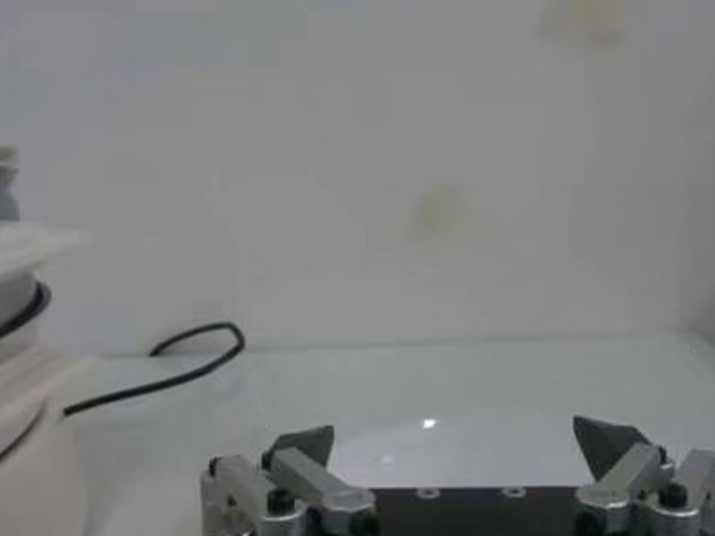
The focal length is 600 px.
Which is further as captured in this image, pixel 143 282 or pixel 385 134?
pixel 143 282

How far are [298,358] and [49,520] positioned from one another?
30.7 centimetres

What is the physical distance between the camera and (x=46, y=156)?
2.035 feet

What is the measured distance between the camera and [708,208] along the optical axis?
0.556m

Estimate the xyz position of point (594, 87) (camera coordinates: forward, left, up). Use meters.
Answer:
(0.540, -0.222, 0.169)

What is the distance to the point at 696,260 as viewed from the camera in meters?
0.572

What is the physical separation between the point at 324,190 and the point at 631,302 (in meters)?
0.334

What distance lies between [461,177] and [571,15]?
17.5cm

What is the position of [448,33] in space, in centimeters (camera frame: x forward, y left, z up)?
(54.3, -8.4, 21.3)

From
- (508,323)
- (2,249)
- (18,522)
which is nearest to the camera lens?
(2,249)

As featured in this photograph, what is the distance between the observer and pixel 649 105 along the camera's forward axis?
0.538 m

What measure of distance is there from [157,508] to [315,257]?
11.21 inches

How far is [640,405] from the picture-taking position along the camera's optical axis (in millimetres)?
459

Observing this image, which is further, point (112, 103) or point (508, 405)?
point (112, 103)

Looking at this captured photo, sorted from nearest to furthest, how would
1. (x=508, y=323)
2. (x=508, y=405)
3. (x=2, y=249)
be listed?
(x=2, y=249), (x=508, y=405), (x=508, y=323)

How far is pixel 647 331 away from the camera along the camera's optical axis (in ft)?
1.953

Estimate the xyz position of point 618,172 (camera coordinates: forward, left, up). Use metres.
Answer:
(0.557, -0.254, 0.093)

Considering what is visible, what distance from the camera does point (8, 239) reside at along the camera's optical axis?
0.279 metres

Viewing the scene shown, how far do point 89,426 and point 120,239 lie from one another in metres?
0.195

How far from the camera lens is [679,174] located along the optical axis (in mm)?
551

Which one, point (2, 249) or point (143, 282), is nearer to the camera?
point (2, 249)

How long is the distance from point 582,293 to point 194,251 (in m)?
0.399

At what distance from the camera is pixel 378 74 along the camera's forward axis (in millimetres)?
560
